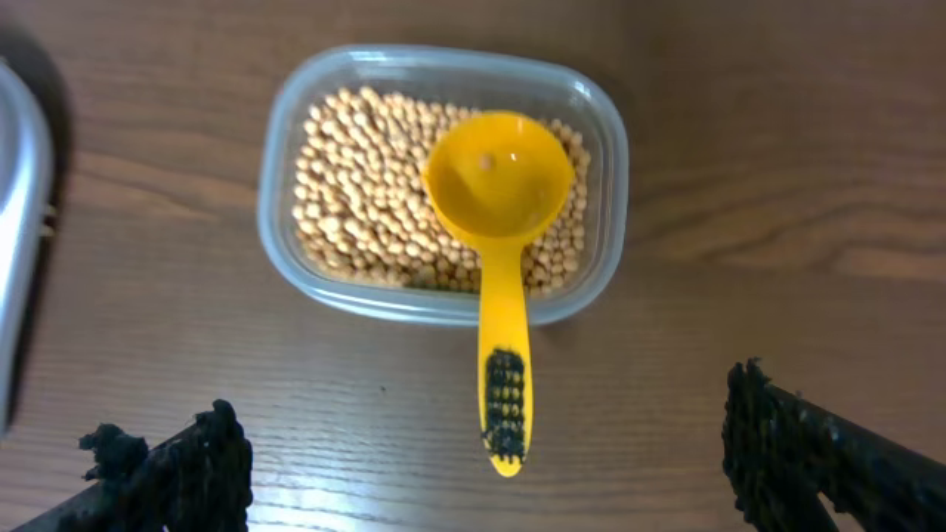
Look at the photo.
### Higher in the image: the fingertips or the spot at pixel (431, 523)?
the fingertips

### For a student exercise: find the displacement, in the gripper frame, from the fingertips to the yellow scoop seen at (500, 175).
right: 0.6 inches, then up: 0.5 inches, then forward: 6.4 inches

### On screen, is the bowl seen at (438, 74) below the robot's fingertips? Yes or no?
no

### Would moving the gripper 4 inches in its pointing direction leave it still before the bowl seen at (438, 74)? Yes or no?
yes

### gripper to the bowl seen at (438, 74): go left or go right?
left

